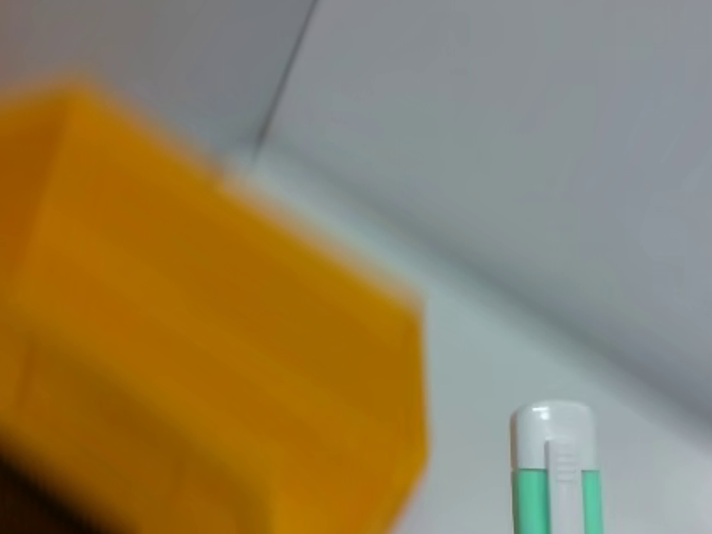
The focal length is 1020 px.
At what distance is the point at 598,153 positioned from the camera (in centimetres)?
70.9

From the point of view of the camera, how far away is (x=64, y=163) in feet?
1.493

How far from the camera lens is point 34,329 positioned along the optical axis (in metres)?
0.323

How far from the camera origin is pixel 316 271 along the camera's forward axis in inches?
16.74

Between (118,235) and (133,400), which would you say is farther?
(118,235)

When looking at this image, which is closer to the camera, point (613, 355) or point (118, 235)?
point (118, 235)

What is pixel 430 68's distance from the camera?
728mm

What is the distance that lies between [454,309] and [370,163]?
138 millimetres

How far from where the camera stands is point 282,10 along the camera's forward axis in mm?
697

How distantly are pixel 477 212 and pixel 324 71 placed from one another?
154mm

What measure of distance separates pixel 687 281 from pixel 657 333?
4.5 cm

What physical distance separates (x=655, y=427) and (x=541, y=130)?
0.215 m

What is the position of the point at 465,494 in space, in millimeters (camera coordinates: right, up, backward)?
(58, -121, -544)

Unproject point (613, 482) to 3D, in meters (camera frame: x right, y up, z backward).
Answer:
(0.151, -0.127, -0.609)

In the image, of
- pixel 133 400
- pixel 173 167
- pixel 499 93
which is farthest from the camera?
pixel 499 93

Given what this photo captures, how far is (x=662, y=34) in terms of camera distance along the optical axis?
66.7cm

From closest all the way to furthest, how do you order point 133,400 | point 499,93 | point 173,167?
point 133,400
point 173,167
point 499,93

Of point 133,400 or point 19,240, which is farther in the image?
point 19,240

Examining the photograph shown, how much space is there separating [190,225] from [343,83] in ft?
1.117

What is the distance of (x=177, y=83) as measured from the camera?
2.010 ft

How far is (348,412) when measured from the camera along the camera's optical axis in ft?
1.459

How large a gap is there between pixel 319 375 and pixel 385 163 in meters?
0.349

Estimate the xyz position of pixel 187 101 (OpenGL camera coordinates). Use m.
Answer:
(-0.106, 0.104, -0.638)
